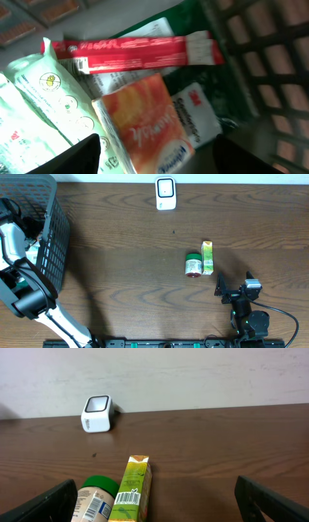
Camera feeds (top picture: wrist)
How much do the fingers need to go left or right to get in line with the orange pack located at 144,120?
left: 0.007 m
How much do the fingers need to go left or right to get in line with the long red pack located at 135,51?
left: 0.016 m
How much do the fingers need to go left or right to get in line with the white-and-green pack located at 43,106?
left: 0.078 m
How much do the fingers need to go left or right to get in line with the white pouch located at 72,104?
left: 0.058 m
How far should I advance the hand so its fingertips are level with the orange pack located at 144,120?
0.013 m
